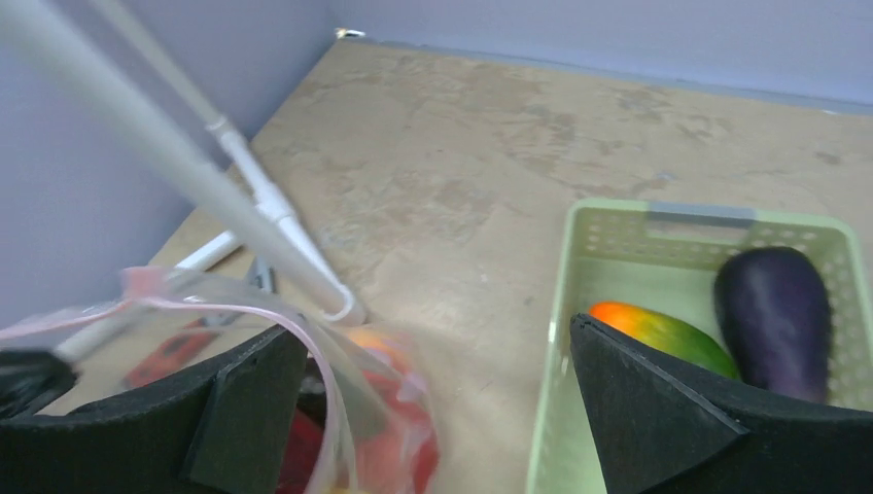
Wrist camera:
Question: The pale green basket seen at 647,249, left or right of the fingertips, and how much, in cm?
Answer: right 19.1 centimeters

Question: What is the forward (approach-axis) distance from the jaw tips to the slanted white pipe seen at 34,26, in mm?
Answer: 108 millimeters

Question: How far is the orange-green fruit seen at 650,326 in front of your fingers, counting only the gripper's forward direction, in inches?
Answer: 4.6 inches

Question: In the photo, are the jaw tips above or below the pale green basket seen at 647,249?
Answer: below

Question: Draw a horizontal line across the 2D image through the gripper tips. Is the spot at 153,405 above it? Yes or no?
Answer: no

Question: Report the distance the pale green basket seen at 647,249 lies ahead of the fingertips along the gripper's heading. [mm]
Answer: 205 millimeters

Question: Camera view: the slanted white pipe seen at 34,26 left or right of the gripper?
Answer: left

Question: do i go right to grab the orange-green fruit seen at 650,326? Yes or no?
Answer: yes

